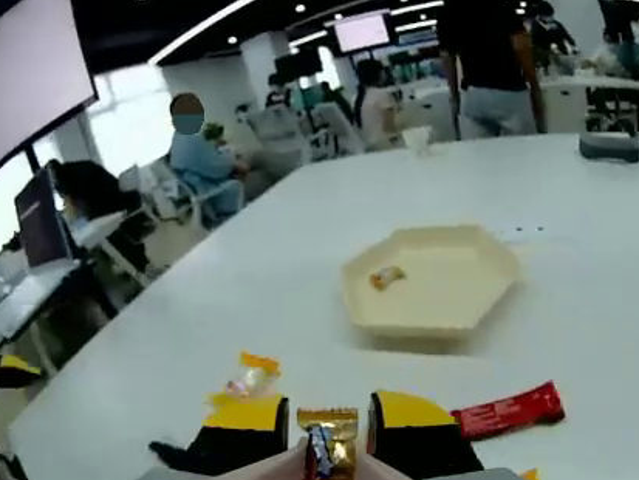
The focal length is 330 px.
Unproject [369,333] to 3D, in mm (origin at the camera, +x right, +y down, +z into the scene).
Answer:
(53, 100, 339)

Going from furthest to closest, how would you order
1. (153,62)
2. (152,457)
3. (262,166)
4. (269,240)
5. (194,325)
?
1. (153,62)
2. (262,166)
3. (269,240)
4. (194,325)
5. (152,457)

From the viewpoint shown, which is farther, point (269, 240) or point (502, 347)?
point (269, 240)

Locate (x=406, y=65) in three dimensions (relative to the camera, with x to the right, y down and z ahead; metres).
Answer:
(1.508, -3.090, 5.077)

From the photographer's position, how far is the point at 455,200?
564mm

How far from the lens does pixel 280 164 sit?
221.2 centimetres

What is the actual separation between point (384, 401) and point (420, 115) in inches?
107.18

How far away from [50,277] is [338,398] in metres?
0.740

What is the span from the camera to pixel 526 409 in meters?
0.185

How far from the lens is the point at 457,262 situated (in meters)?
0.391

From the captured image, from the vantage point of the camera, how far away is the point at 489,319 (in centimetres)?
29.6

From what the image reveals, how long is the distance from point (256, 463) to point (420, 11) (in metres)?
6.732

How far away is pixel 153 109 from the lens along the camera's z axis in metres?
4.706

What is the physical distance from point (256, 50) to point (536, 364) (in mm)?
6687

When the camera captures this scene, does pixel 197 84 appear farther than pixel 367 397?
Yes

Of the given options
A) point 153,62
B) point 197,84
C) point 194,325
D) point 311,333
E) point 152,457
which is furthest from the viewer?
point 197,84

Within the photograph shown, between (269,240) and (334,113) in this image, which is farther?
(334,113)

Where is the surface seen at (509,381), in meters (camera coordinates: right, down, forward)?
(0.160, 0.120, 0.225)

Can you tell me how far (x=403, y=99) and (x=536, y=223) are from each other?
2.449m

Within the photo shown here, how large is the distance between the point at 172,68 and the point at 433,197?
19.314 feet

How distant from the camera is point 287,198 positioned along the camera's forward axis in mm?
874

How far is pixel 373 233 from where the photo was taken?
0.543 metres

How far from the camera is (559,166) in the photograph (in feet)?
1.828
